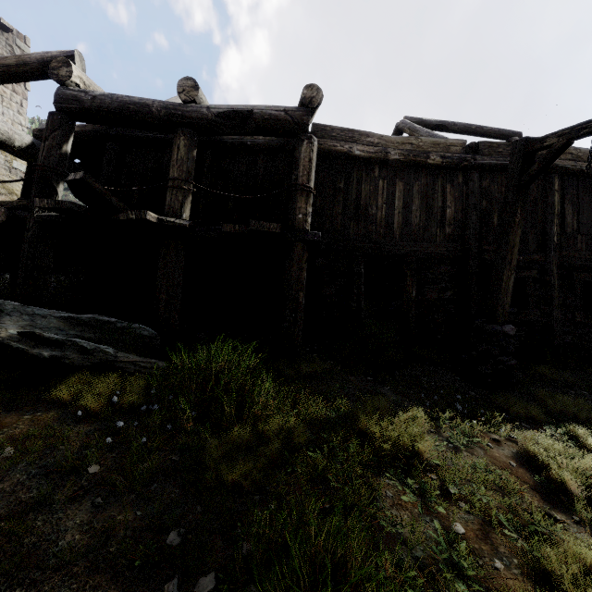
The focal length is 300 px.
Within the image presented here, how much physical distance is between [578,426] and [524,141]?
4.93 meters

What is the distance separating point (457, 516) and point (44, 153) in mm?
7800

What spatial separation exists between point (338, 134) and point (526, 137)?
4.17 meters

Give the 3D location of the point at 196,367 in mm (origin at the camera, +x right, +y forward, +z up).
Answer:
(-1201, 3576, -866)

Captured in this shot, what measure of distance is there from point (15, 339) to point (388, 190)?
8.19 m

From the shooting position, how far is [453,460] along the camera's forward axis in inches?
134

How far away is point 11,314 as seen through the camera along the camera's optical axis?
4.30m

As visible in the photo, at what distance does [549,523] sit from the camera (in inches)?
104

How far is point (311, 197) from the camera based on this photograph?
5668 millimetres

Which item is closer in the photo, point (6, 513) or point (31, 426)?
point (6, 513)

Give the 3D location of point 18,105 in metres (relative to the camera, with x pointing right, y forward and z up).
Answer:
(-12.16, 12.95, 8.32)

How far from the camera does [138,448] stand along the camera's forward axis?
271 centimetres

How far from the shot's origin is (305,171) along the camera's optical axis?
5527 millimetres

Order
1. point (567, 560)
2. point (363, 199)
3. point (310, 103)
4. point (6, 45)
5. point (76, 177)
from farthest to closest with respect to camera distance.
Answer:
1. point (6, 45)
2. point (363, 199)
3. point (310, 103)
4. point (76, 177)
5. point (567, 560)

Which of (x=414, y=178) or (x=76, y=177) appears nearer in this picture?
(x=76, y=177)

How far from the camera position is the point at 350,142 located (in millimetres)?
7887

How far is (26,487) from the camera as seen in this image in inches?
89.4

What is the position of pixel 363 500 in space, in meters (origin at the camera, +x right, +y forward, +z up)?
(0.61, 2.66, -1.84)

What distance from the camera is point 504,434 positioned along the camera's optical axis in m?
3.98

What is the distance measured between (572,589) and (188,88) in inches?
305

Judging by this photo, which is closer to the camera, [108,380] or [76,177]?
[108,380]

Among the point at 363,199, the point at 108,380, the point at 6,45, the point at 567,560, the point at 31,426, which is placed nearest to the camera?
the point at 567,560

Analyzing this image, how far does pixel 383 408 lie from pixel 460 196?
678 centimetres
